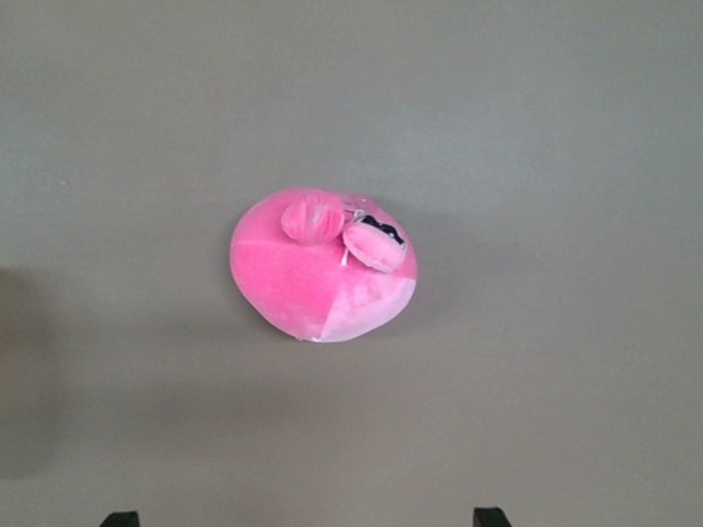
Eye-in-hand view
From the tips of the fingers, how far forward along the approach axis is the toy seen at x=320, y=270? Answer: approx. 33.9 centimetres
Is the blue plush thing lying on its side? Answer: It's pink, not blue.
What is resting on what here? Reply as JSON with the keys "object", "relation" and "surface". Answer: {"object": "pink plush toy", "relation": "on", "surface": "plain grey surface"}
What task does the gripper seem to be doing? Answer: Probably picking up a soft toy.
